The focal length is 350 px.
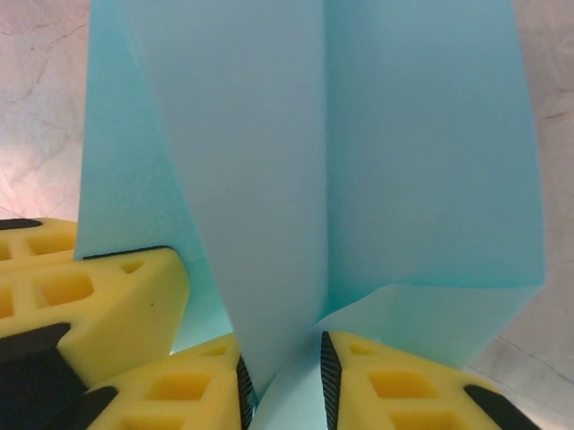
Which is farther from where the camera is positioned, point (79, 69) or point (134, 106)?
point (79, 69)

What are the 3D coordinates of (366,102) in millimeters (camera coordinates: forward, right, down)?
(80, 19, -26)

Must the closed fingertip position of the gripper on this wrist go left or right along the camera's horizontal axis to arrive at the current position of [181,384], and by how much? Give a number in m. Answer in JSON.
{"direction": "left", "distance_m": 0.021}

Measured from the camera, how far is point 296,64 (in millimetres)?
70

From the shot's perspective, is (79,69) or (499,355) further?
(79,69)

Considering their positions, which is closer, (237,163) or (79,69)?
(237,163)

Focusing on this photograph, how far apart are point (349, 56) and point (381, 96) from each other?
0.011 metres

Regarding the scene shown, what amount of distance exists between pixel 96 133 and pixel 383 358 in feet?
0.248

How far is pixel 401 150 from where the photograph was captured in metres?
0.080

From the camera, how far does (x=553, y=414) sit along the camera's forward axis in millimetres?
83

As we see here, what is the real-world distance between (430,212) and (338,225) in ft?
0.073

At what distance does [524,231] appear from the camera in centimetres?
7.4

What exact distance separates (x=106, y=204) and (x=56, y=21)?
3.78 inches

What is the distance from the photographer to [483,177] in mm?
74

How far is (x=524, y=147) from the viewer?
0.070 metres

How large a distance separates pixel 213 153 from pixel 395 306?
0.060m

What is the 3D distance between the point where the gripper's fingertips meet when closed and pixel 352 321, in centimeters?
1.9

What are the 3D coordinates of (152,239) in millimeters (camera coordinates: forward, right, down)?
(85, -32, 6)

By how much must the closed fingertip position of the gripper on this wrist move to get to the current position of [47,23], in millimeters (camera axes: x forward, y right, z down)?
(39, -90, -108)

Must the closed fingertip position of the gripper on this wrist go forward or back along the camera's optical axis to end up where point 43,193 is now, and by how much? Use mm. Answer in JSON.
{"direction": "forward", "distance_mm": 75}

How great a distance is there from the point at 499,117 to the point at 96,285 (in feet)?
0.292

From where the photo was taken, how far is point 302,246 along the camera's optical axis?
81mm

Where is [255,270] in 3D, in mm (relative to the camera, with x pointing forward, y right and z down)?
(79, -6, 12)

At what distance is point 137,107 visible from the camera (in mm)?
72

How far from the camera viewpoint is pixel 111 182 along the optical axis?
0.076m
